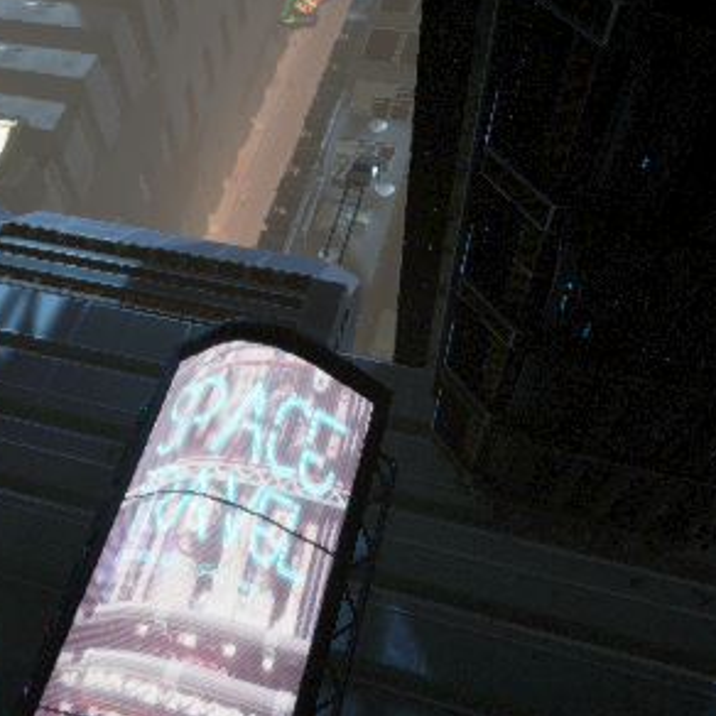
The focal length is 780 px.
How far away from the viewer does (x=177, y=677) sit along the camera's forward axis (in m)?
8.08

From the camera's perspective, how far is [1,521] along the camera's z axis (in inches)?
344

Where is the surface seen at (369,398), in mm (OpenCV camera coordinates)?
(86, 461, 9064)

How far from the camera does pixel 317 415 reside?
9.58m

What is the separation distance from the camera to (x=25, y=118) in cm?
2857

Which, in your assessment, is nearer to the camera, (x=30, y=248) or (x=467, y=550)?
(x=467, y=550)

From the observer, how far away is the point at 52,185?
30638mm

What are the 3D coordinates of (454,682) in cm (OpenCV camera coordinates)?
(93, 324, 795)

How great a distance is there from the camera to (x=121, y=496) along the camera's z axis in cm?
844

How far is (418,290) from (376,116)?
2130 centimetres

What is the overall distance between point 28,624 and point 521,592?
537 cm

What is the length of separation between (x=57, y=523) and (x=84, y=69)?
26990mm

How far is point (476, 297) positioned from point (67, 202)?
97.3ft

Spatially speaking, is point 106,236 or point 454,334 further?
point 106,236

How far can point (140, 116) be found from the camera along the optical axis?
3621 cm

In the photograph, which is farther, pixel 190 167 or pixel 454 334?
pixel 190 167

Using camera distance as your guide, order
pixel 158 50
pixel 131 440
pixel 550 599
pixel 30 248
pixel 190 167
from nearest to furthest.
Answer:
pixel 550 599 < pixel 131 440 < pixel 30 248 < pixel 158 50 < pixel 190 167

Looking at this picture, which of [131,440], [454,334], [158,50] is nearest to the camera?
[454,334]

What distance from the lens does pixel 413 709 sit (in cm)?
800

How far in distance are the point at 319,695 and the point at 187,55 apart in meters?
38.4

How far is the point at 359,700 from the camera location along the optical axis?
26.3ft

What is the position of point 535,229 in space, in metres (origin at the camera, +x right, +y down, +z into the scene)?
(1.12, -0.84, 5.25)

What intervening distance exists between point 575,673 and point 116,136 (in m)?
32.0
